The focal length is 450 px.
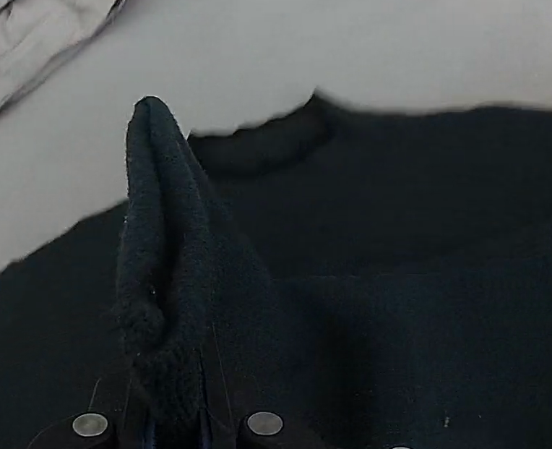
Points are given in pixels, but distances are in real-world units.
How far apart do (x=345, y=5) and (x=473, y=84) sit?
15.6cm

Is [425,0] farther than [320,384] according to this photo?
Yes

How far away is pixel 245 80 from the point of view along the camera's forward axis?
32.9 centimetres

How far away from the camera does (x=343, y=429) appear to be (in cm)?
15.4

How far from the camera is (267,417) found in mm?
83

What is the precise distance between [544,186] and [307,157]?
13.3 cm

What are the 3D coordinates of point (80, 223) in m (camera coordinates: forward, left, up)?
(0.289, 0.134, 0.001)

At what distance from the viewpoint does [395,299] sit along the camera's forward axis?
181 mm

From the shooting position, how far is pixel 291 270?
8.22 inches

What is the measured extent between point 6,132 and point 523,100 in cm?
50.2

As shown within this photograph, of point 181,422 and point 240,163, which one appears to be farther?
point 240,163

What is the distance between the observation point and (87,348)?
0.22 meters

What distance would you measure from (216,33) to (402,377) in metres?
0.35

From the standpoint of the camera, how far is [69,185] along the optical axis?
32.3 cm

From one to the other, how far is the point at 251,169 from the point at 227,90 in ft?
0.32

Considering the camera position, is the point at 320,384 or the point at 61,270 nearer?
the point at 320,384

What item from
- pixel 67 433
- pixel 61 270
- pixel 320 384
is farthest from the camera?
pixel 61 270

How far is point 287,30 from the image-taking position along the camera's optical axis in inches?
14.00

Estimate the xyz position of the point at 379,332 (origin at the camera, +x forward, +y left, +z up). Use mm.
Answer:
(173, -42, -42)

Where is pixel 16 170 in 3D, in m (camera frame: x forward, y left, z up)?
(0.372, 0.242, 0.053)

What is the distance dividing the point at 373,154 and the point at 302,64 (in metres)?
0.12

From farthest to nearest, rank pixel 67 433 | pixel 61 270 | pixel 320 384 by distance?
pixel 61 270 → pixel 320 384 → pixel 67 433

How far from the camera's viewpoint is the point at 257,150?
10.57 inches
